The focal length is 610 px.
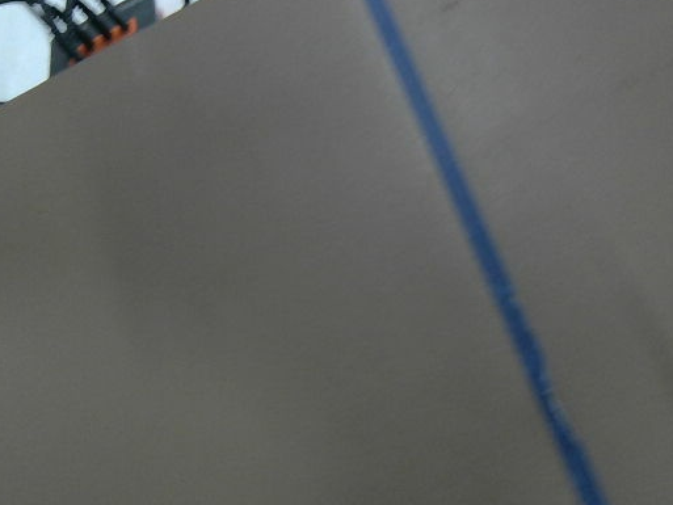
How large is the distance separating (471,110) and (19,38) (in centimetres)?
42.4

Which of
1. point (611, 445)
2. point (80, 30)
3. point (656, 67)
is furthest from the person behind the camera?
point (80, 30)

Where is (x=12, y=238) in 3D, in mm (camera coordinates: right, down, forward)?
(-183, -8, 352)

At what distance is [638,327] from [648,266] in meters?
0.027

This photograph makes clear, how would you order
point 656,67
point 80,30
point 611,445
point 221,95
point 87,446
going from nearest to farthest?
1. point 611,445
2. point 656,67
3. point 87,446
4. point 221,95
5. point 80,30

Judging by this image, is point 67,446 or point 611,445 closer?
point 611,445

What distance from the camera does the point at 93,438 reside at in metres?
0.311

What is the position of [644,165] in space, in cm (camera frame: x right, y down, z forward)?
(13.9, -3.9, 26.8)

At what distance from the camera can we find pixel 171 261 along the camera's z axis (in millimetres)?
322

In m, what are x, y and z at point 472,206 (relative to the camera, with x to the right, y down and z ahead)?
(0.065, -0.022, 0.285)

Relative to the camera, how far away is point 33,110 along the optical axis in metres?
0.368

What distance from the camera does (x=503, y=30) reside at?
0.299 meters

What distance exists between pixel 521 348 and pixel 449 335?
0.032 meters

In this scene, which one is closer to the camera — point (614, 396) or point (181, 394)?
point (614, 396)

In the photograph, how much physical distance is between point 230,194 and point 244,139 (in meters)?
0.031

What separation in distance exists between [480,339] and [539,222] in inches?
2.37

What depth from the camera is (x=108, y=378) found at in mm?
316

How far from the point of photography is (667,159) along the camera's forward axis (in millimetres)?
265

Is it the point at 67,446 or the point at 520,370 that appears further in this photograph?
the point at 67,446

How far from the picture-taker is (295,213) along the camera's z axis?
0.309 m

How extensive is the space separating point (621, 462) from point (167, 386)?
0.211m

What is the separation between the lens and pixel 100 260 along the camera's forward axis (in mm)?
333

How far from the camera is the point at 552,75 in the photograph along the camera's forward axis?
28.8 cm
